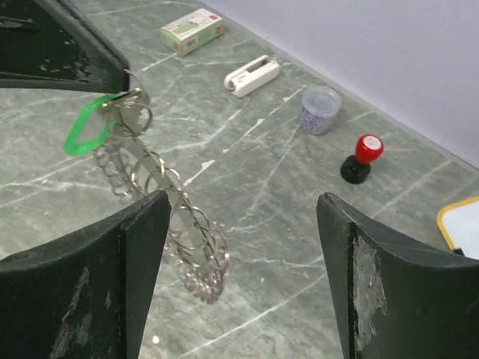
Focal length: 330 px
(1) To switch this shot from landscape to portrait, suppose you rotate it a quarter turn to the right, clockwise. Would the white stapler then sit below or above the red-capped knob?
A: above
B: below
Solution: A
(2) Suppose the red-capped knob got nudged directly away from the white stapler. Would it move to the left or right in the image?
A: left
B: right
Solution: B
